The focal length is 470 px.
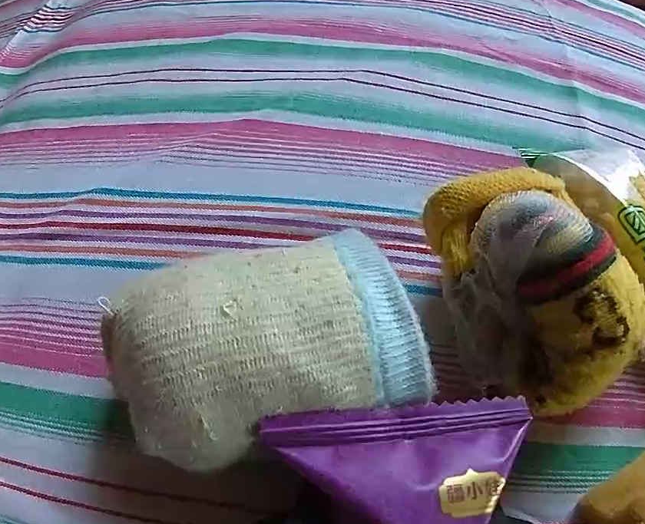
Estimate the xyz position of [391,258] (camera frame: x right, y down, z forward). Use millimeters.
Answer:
(22, -1, 152)

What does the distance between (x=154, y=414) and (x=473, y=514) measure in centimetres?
6.8

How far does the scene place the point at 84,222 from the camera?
16.3 centimetres

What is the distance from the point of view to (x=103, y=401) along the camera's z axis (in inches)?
5.05

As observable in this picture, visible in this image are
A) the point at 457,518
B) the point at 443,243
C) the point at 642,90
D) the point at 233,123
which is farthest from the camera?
the point at 642,90

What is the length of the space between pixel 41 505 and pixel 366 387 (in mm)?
108

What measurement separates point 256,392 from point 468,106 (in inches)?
6.32

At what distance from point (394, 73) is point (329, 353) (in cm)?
15.6

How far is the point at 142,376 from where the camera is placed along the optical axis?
93mm

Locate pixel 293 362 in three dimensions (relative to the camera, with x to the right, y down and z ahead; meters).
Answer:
(-0.006, 0.020, 0.093)

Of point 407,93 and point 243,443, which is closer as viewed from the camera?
point 243,443

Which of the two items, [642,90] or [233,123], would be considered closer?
[233,123]

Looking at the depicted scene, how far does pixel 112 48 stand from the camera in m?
0.227

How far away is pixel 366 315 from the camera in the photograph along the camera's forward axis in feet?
0.330

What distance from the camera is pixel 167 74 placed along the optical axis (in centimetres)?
20.8

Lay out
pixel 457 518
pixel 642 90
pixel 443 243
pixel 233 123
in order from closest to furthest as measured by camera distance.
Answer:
pixel 457 518, pixel 443 243, pixel 233 123, pixel 642 90

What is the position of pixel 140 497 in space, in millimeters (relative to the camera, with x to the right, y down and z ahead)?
(-53, 62, 113)

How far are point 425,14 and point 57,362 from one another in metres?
0.241

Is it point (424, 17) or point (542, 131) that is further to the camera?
point (424, 17)

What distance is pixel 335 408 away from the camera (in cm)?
9.2

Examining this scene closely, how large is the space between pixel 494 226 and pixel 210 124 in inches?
5.03

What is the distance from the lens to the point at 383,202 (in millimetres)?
165

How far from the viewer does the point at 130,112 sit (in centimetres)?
19.5
